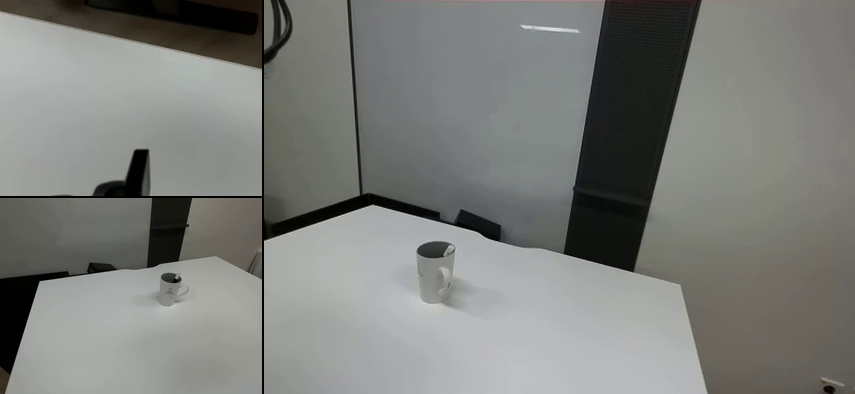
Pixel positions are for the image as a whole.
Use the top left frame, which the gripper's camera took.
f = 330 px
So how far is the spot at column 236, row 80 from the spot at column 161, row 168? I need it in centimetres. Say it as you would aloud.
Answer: Seventeen centimetres
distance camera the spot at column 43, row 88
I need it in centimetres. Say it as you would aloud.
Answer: Fifty centimetres
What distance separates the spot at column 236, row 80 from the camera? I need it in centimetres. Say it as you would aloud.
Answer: Forty-five centimetres
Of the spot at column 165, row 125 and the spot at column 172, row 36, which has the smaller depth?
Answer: The spot at column 165, row 125
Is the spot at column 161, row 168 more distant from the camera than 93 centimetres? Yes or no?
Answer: No
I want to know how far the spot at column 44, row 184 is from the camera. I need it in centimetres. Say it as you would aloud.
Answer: Fifty-one centimetres
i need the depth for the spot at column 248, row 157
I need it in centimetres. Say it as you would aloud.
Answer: Forty-five centimetres
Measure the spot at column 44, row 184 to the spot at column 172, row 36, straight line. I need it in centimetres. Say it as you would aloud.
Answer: Ninety-seven centimetres
